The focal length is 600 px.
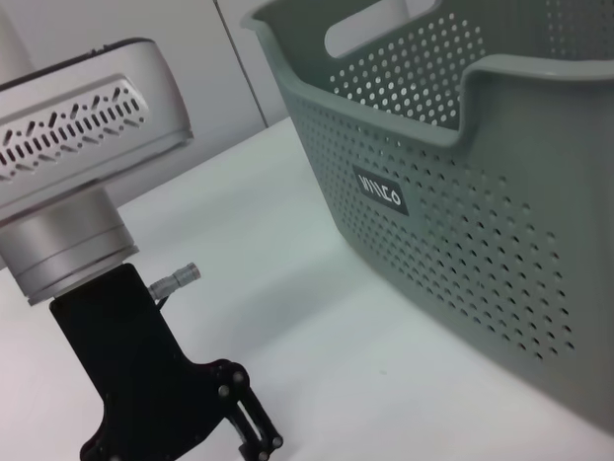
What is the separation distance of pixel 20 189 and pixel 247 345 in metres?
0.232

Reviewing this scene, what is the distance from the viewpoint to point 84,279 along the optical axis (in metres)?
0.273

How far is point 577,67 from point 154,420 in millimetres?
222

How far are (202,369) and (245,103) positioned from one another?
1.855 ft

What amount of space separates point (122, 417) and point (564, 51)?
460mm

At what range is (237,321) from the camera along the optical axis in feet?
1.535

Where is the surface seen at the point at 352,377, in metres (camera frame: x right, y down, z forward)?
(0.029, 0.092, 0.374)

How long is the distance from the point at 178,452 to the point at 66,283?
0.092 meters

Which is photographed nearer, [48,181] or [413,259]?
[48,181]

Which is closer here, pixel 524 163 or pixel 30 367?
pixel 524 163

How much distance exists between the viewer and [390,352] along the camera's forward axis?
380 millimetres

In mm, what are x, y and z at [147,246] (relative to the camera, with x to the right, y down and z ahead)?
(-169, 17, 636)

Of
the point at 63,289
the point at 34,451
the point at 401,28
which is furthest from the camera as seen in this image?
the point at 401,28

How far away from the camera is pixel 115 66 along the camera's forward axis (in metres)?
0.246

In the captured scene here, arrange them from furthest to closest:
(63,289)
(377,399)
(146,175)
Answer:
(146,175), (377,399), (63,289)

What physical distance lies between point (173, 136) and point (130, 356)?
0.102 meters

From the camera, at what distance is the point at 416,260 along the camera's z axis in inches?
13.93

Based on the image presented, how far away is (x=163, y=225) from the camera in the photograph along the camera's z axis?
664 millimetres

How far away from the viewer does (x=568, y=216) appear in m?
0.218

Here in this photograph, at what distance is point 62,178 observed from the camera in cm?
24.7

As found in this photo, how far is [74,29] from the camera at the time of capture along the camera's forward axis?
69.2cm

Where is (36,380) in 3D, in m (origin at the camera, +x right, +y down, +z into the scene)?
(-0.224, 0.125, 0.502)

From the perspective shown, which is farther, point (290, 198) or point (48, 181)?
point (290, 198)
